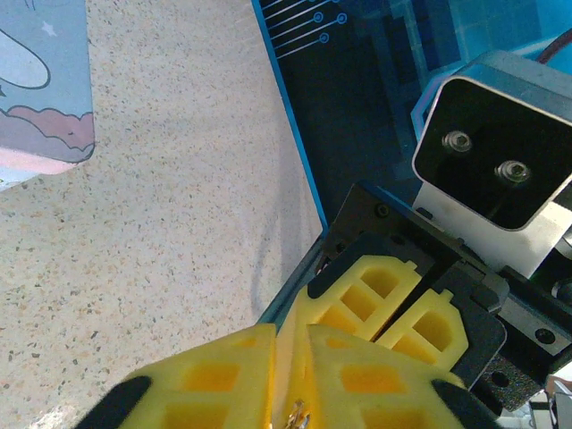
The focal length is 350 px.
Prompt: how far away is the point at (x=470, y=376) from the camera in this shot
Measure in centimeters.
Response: Around 9.7 centimeters

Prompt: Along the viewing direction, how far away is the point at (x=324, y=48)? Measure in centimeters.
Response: Around 63.3 centimeters

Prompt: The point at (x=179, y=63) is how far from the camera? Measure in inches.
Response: Around 14.0 inches

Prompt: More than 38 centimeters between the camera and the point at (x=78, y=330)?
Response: No

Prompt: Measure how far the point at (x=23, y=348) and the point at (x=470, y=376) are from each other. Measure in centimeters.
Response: Around 20.4 centimeters

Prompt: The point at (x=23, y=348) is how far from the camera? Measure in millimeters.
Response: Around 177 millimeters

